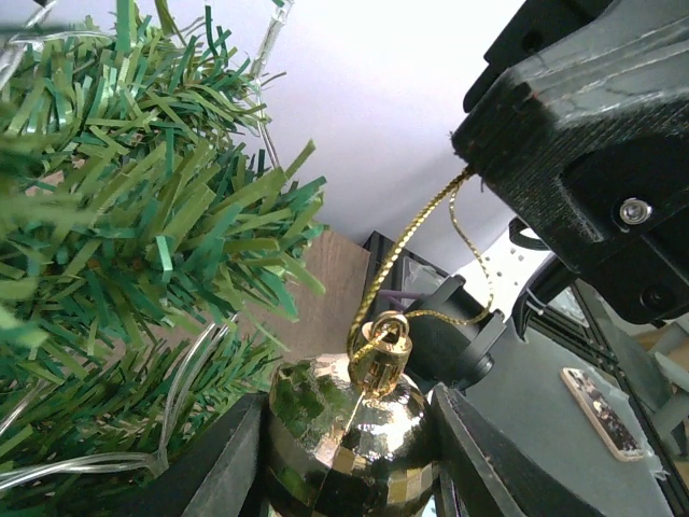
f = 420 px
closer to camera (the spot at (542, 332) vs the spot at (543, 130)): spot at (543, 130)
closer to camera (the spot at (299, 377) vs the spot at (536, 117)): spot at (536, 117)
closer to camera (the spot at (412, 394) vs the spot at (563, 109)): spot at (563, 109)
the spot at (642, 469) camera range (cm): 61
